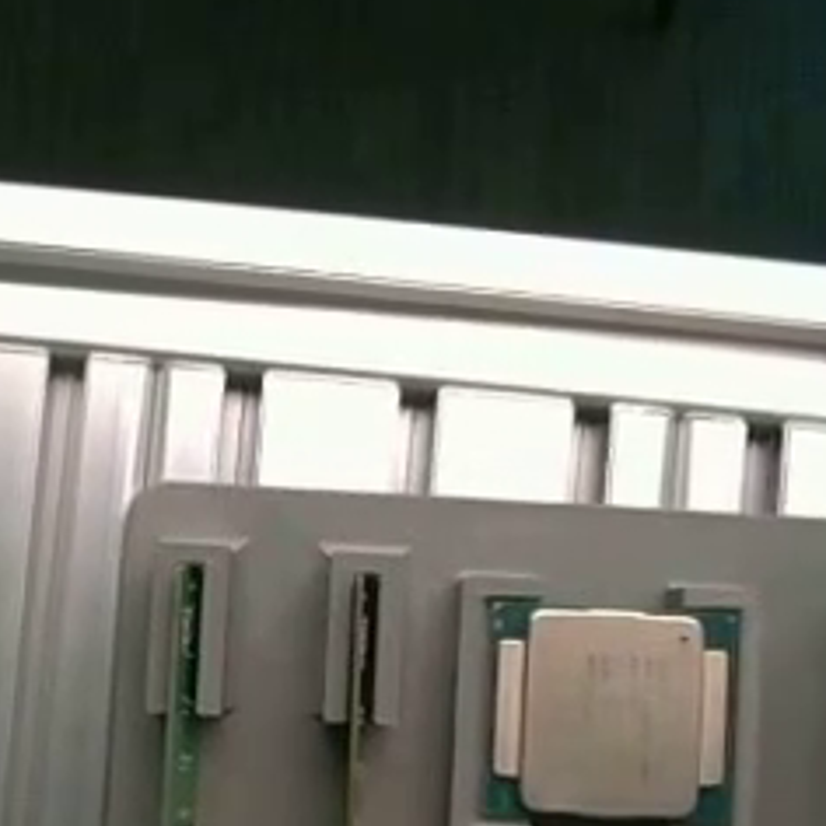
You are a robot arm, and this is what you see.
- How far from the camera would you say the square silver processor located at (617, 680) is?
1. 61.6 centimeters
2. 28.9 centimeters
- 2
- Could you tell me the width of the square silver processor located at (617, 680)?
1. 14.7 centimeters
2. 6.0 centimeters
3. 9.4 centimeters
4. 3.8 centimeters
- 4
